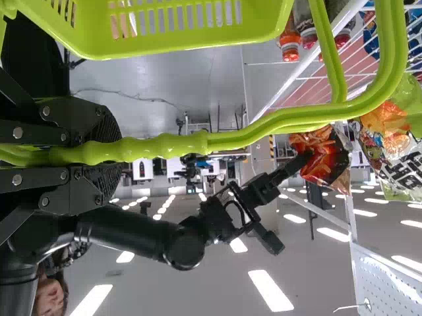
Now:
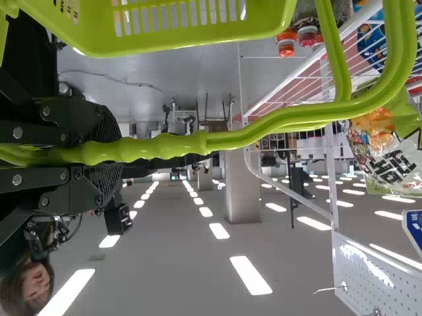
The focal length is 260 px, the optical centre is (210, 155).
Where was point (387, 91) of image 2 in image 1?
moved
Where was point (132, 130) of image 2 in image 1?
hidden
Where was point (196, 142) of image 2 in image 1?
moved
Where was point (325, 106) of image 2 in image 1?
moved
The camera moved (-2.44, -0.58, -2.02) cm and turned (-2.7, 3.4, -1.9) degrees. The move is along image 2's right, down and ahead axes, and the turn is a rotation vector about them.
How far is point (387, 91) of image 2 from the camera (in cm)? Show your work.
Match in image 1: it moved, so can't triangulate
Estimated depth ≈ 13.5 cm
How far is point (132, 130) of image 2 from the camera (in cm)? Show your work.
Match in image 1: hidden, so can't triangulate
Estimated depth ≈ 556.5 cm
